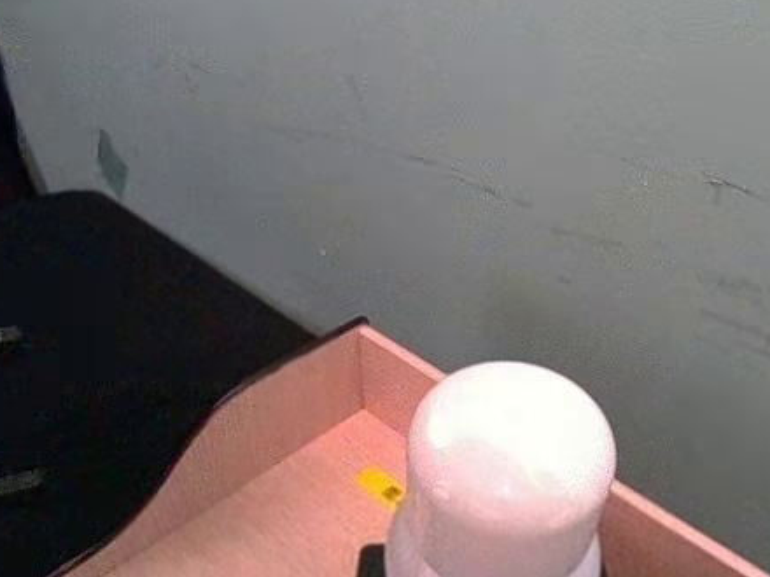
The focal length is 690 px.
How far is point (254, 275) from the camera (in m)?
0.603
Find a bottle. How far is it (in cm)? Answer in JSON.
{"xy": [492, 546], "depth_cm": 10.4}
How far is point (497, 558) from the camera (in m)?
0.106
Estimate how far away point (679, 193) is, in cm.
29.4
